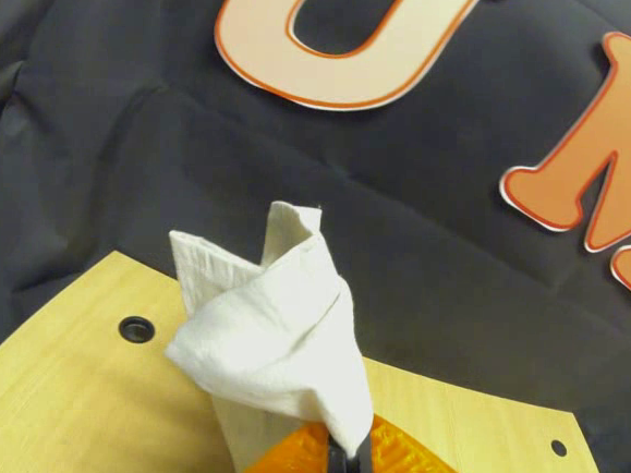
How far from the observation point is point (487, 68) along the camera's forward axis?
0.29m

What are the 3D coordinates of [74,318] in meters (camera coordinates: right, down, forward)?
(-0.384, 0.133, 0.439)

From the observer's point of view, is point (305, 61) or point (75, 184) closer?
point (305, 61)

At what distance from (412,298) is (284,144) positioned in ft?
0.98

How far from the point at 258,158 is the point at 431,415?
0.56m

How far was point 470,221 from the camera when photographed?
39.9cm

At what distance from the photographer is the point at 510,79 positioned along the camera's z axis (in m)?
0.29

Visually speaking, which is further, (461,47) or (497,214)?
(497,214)

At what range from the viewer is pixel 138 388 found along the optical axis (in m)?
0.39

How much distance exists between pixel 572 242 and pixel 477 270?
0.465 ft

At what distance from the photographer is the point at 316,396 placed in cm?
10.2

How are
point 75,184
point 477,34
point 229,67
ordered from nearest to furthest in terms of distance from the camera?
point 477,34
point 229,67
point 75,184

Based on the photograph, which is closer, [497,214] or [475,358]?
[497,214]

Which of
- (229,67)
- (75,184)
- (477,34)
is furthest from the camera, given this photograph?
(75,184)

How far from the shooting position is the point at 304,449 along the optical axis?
9.4 centimetres

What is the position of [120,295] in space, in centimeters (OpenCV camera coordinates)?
(-34.1, 10.7, 52.9)

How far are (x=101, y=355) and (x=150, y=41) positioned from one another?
1.619ft

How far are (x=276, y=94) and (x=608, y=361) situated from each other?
785mm

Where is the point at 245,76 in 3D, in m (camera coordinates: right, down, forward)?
(-0.084, -0.210, 0.360)

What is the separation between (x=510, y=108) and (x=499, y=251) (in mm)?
210

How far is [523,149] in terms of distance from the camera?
1.091 feet

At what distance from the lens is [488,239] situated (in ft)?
1.33

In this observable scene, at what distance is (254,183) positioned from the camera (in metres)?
0.43
